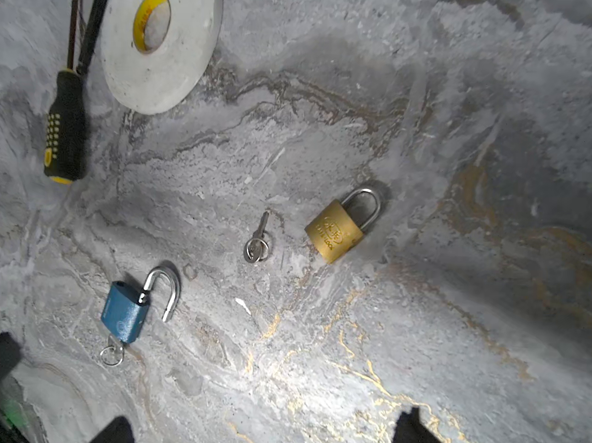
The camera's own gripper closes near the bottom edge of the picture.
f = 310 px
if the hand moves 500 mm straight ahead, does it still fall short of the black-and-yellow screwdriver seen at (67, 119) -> No
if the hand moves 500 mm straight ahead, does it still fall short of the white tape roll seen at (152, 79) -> No
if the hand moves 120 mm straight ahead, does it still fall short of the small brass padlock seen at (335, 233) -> No
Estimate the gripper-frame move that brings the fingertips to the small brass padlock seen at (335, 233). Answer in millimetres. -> Right 41 mm, up 25 mm, forward 92 mm
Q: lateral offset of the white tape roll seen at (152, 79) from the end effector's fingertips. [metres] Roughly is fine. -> Left 0.08 m
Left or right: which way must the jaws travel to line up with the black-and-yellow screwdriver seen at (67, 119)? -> Left
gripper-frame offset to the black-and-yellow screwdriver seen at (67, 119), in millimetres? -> Left 171 mm, up 69 mm, forward 235 mm
